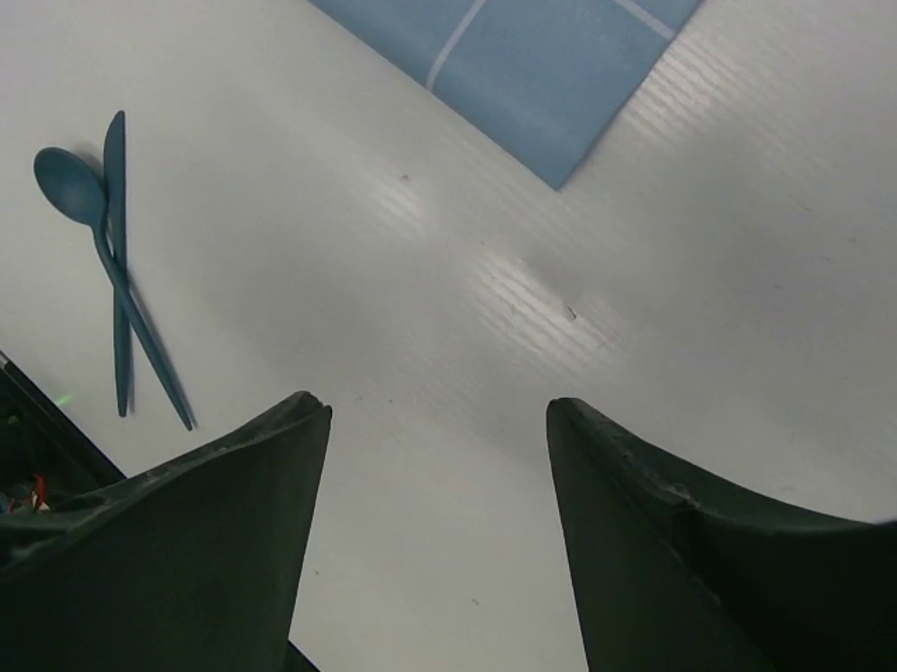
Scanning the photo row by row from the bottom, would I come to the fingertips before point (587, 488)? no
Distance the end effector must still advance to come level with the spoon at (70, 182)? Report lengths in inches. 7.1
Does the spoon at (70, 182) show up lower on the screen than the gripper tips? no
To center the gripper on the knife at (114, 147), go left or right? left
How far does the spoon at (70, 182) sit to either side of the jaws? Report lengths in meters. 0.210 left
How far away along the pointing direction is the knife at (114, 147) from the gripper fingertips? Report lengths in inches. 7.4
